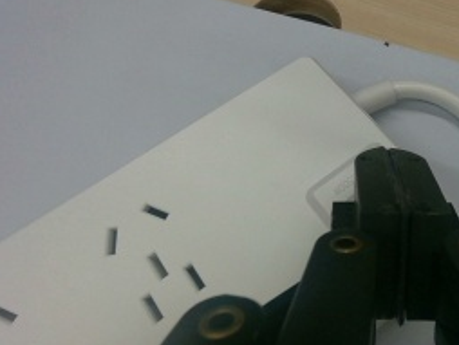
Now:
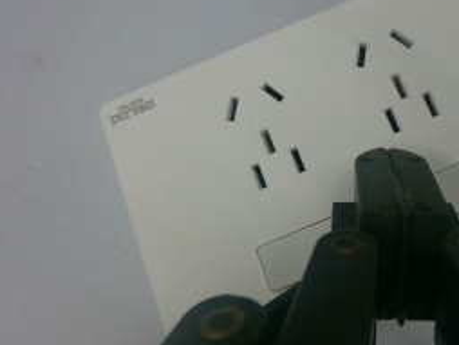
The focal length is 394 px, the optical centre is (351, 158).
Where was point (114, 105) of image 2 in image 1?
out of view
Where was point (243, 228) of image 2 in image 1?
out of view
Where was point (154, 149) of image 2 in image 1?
out of view
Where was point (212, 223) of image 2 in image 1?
out of view
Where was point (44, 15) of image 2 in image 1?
out of view
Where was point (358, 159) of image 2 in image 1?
moved
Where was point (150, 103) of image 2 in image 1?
out of view
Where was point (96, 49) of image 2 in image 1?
out of view
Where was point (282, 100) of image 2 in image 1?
out of view
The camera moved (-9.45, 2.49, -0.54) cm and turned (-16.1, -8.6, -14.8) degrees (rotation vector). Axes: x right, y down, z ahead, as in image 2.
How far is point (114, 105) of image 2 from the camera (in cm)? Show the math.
Match in image 1: out of view, so can't triangulate
Depth: about 12.7 cm
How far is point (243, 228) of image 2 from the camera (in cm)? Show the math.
Match in image 1: out of view, so can't triangulate
Depth: about 11.8 cm
